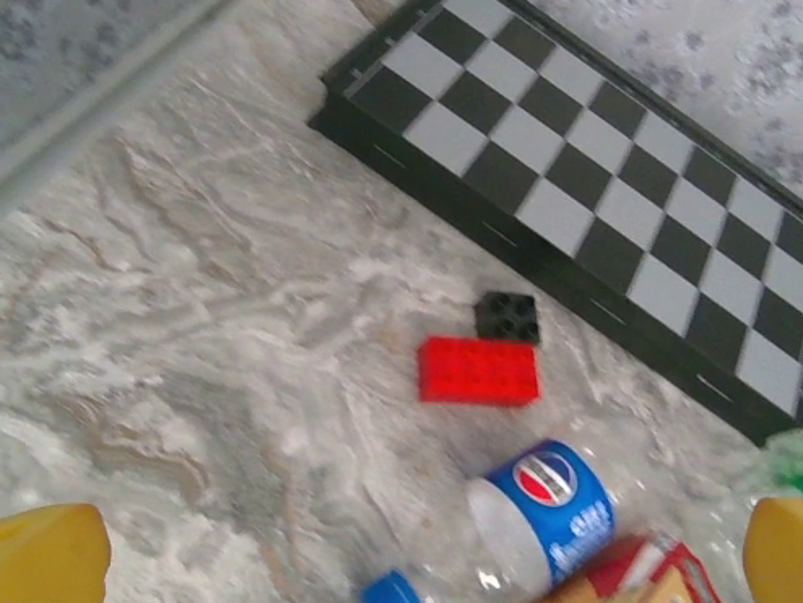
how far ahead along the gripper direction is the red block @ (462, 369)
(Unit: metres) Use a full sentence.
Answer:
The axial distance from the jaws to the red block @ (462, 369) is 0.218 m.
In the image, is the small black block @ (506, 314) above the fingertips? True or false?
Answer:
True.
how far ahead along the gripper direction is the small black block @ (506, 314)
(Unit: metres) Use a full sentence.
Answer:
The axial distance from the jaws to the small black block @ (506, 314) is 0.256 m.
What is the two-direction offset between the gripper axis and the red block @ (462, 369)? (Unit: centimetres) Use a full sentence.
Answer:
The sideways and vertical offset from the gripper's axis to the red block @ (462, 369) is 2.1 cm right and 10.7 cm down.
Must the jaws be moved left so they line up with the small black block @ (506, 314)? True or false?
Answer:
False
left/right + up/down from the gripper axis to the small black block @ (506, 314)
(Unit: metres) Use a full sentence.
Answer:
The alignment correction needed for the small black block @ (506, 314) in the gripper's frame is 0.048 m right and 0.094 m down.
